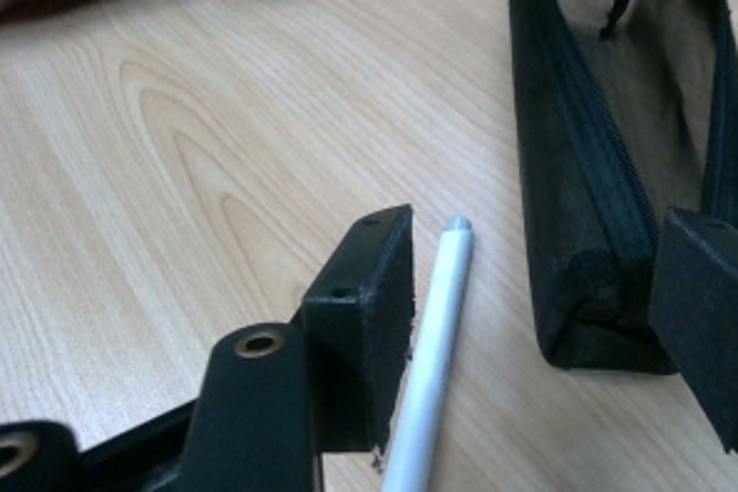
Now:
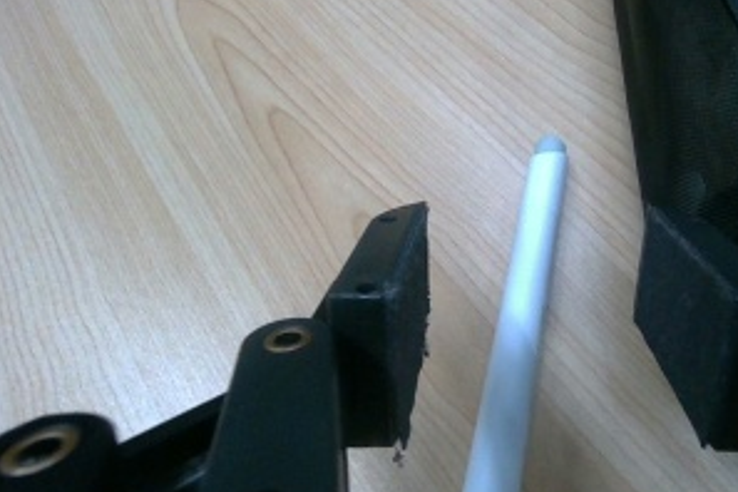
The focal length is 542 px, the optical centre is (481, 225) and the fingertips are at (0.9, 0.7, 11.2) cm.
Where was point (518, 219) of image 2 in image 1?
[429, 284]
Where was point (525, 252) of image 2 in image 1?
[433, 314]
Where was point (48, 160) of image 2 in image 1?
[23, 247]
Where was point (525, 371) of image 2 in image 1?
[432, 411]
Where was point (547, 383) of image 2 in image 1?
[450, 424]
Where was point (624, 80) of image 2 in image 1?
[520, 165]
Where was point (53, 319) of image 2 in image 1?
[27, 390]
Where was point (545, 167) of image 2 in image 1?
[452, 242]
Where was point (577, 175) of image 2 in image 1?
[483, 246]
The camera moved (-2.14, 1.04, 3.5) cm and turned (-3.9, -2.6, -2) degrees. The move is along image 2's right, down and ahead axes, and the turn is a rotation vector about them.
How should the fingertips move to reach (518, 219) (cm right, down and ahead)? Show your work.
Same point in image 1: (429, 284)
Lens distortion: small
Corrected for the turn = (429, 284) rotated by (3.9, 2.6, 2) degrees = (453, 245)
Disparity in x = 453 - 518 = -65 px
Pixels from centre = 453 - 481 = -28 px
Depth = (focal length * move right - pixels from centre * move ahead) / disparity = (542 * (-2.14) - (-28) * 3.5) / (-65) = (-1159.88 - (-98)) / (-65) = -1061.88 / (-65) = 16.3 cm
Right of the camera = (x - centre x) * depth / focal length = (518 - 481) * 16.3 / 542 = 1.1 cm
Down from the camera = (y - centre y) * depth / focal length = (219 - 225) * 16.3 / 542 = -0.2 cm
From the fingertips = (right, down, depth) - fingertips = (1.1, -0.2, 16.3) - (0.9, 0.7, 11.2) = (0.2, -0.9, 5.1) cm
Between the fingers? no
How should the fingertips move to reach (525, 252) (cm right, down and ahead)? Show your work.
Same point in image 1: (433, 314)
Lens distortion: small
Corrected for the turn = (433, 314) rotated by (3.9, 2.6, 2) degrees = (456, 275)
Disparity in x = 456 - 525 = -69 px
Pixels from centre = 456 - 481 = -25 px
Depth = (focal length * move right - pixels from centre * move ahead) / disparity = (542 * (-2.14) - (-25) * 3.5) / (-69) = (-1159.88 - (-87.5)) / (-69) = -1072.38 / (-69) = 15.5 cm
Right of the camera = (x - centre x) * depth / focal length = (525 - 481) * 15.5 / 542 = 1.3 cm
Down from the camera = (y - centre y) * depth / focal length = (252 - 225) * 15.5 / 542 = 0.8 cm
From the fingertips = (right, down, depth) - fingertips = (1.3, 0.8, 15.5) - (0.9, 0.7, 11.2) = (0.4, 0.1, 4.3) cm
Between the fingers? no
